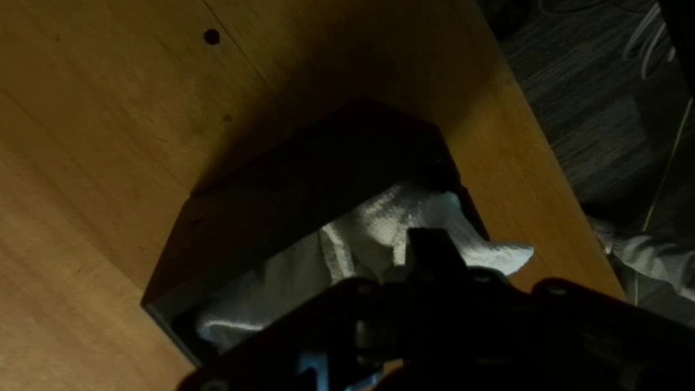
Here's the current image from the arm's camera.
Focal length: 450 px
From the viewpoint of this photo, pixel (62, 8) is 25cm away.
From the viewpoint of this photo, pixel (77, 46) is 26cm away.
From the viewpoint of this photo, pixel (531, 115) is 32cm away.
